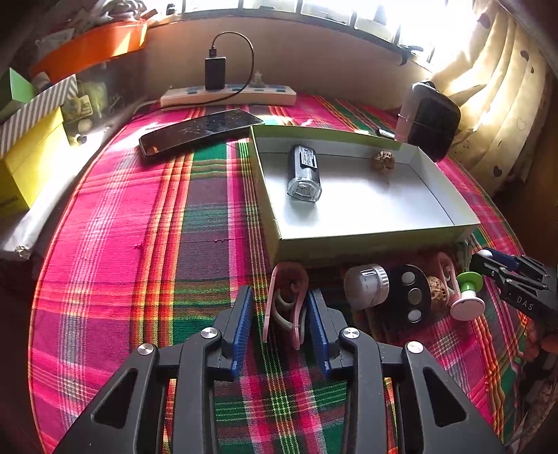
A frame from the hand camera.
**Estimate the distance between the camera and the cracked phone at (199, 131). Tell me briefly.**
23 cm, roughly.

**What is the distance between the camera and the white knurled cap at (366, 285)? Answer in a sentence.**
The camera is 12 cm from the white knurled cap at (366, 285).

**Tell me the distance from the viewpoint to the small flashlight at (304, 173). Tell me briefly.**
That's 17 cm.

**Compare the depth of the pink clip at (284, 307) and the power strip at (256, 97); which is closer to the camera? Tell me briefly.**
The pink clip, I think.

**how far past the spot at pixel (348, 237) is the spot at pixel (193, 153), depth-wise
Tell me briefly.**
Roughly 9 cm farther from the camera.

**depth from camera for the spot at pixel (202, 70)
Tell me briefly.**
It's roughly 38 cm from the lens.

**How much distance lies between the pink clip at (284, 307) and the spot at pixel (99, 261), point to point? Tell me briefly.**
The distance is about 14 cm.

